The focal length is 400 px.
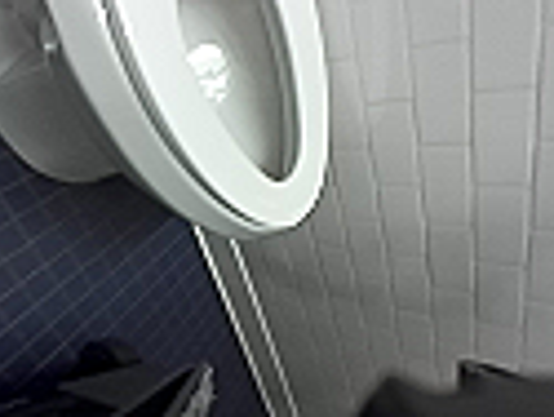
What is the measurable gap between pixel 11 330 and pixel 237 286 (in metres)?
0.58

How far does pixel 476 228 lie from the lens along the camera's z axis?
68.6 cm

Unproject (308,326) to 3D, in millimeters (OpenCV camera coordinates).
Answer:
(82, 314, 1057)

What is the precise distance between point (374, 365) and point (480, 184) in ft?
1.83

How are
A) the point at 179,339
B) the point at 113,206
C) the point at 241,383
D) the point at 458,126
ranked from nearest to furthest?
the point at 458,126
the point at 113,206
the point at 179,339
the point at 241,383

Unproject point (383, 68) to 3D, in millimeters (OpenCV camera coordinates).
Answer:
(168, -221, 645)

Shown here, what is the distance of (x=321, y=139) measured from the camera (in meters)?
0.59

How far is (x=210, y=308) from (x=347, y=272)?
42.3 cm

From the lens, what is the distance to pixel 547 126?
0.56m

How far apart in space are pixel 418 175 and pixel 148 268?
0.61m

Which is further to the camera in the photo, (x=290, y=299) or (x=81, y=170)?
(x=290, y=299)

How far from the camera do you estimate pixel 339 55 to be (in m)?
0.67

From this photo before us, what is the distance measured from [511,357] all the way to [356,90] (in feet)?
1.91

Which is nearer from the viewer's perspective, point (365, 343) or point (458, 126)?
point (458, 126)

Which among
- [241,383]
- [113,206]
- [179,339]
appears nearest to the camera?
[113,206]

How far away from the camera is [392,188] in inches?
28.90

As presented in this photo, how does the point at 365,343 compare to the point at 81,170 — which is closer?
the point at 81,170

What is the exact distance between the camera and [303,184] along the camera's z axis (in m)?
0.56

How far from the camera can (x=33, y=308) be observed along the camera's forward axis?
2.246ft

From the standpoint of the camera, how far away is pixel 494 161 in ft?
2.04

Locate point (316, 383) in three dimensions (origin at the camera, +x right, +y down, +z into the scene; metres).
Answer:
(0.118, 0.522, 1.175)

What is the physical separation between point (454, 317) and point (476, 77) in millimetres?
456

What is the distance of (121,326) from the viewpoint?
0.84 meters
